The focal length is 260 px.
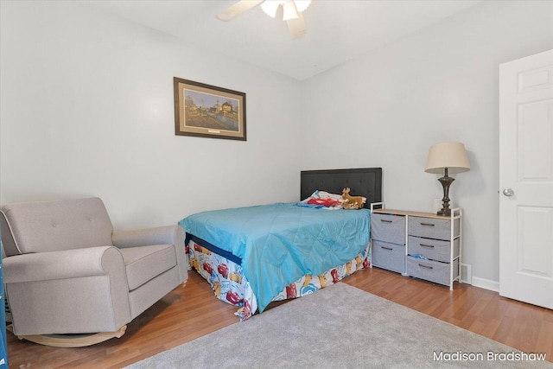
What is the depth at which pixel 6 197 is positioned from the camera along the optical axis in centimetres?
208

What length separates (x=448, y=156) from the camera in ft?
7.73

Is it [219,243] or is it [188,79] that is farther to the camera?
[188,79]

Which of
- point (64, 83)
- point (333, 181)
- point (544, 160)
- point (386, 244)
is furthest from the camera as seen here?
point (333, 181)

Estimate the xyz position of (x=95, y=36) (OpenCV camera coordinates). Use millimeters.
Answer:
(-1757, -1434, 2482)

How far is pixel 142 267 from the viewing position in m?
1.80

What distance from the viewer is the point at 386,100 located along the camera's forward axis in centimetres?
318

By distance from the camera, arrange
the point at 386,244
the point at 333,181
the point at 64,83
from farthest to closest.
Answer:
1. the point at 333,181
2. the point at 386,244
3. the point at 64,83

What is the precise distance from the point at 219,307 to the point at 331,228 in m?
1.25

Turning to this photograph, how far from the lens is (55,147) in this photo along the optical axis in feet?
7.53

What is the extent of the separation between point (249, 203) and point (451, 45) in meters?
2.97

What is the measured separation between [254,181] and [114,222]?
182 cm

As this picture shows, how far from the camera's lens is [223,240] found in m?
2.24

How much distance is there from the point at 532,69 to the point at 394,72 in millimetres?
1310

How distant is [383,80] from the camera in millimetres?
3199

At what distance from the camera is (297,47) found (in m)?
3.20

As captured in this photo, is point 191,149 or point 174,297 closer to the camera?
point 174,297

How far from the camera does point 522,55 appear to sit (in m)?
2.21

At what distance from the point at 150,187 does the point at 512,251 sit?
11.4 ft

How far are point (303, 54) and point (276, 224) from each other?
93.6 inches

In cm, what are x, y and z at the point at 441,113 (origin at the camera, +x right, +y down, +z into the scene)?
(175, -75, 271)

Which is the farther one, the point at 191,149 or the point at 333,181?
the point at 333,181

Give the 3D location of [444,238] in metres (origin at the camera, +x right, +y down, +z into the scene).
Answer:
(1.59, 0.52, 2.42)
